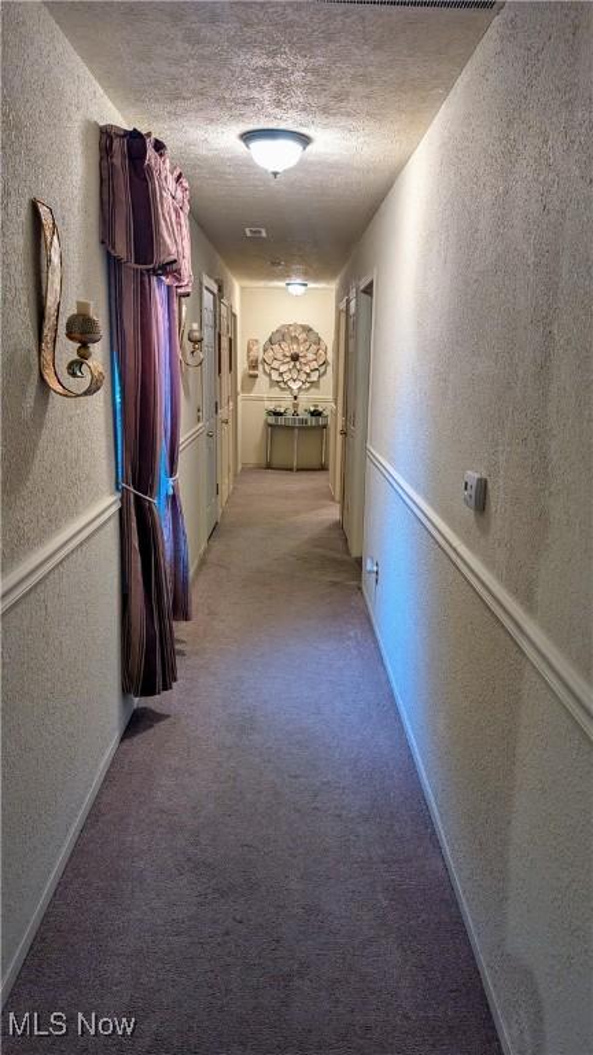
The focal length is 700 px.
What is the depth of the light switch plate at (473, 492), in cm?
170.9
